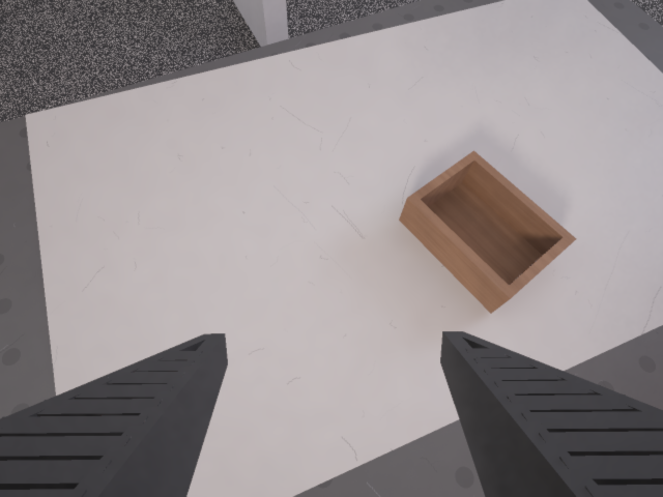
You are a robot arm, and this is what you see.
Measured from the camera, the closer of the spot at pixel <423, 60> and the tray at <485, 229> is the tray at <485, 229>.
In camera coordinates, the spot at pixel <42, 392> has a depth of 10.6 in.
The Euclidean distance from the spot at pixel <173, 203> to the spot at pixel <423, 60> measures 11.3 in.
Between the spot at pixel <27, 202> and the spot at pixel <258, 81>, the object deeper in the scene is the spot at pixel <258, 81>.
The distance from the tray at <485, 229> to the spot at pixel <56, 324> is 13.0 in.
With the spot at pixel <56, 324> set to zero depth, the spot at pixel <374, 124> sits at 3.6 in.
In camera coordinates, the spot at pixel <173, 203> has a depth of 13.2 in.
